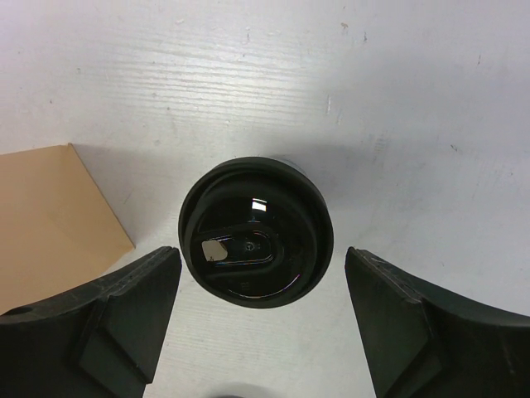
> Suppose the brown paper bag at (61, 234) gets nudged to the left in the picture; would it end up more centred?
no
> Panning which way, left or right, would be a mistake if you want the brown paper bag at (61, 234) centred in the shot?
right
